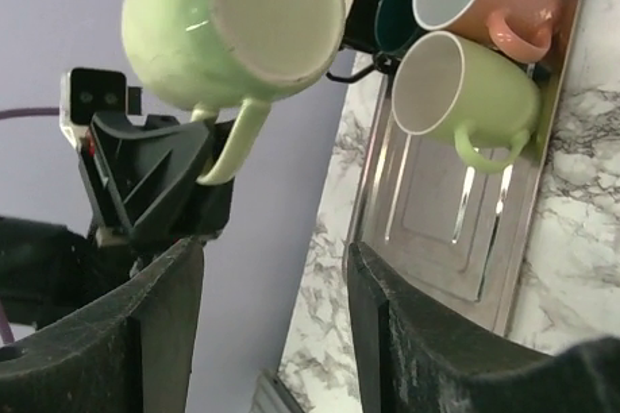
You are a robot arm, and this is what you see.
Zoomed in at the top of this image and scrolling down, which of the light green mug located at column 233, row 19 or the handle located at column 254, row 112 comes into view first?
Answer: the light green mug
If the items were listed from top to bottom as they appear in the image, would the handle come before the light green mug?
Answer: no
